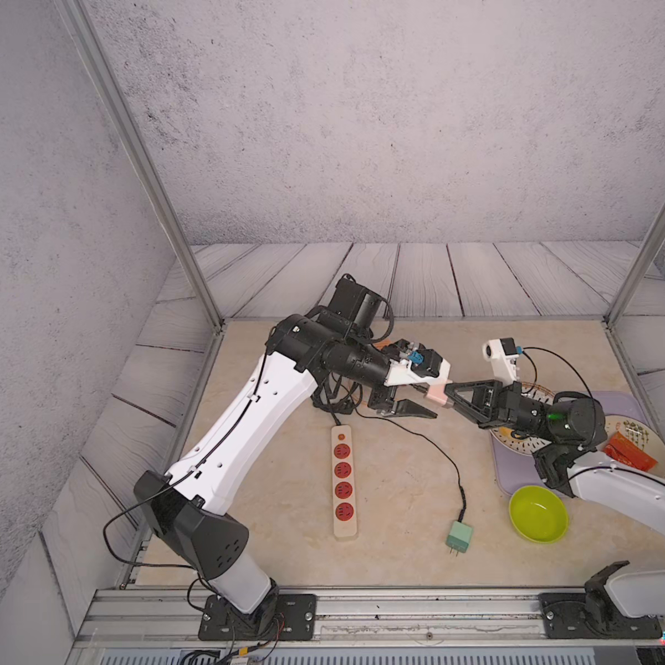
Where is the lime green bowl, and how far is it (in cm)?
(540, 516), 86.6 cm
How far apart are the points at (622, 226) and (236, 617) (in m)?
1.17
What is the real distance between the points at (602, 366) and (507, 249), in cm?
40.6
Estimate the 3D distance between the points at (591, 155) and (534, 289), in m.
0.38
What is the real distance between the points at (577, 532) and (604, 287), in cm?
68.4
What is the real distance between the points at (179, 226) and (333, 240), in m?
0.37
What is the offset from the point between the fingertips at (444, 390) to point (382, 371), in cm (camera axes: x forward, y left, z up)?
-5.2, 9.3, 3.2
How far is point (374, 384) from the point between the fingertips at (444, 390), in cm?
11.5
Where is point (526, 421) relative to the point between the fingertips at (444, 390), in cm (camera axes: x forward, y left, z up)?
0.0, -12.6, -4.8
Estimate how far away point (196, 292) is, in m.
1.16
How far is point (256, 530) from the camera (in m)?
0.85
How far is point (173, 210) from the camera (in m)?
1.00
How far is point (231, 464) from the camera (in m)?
0.44
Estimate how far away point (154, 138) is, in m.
0.88
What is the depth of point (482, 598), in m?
0.78
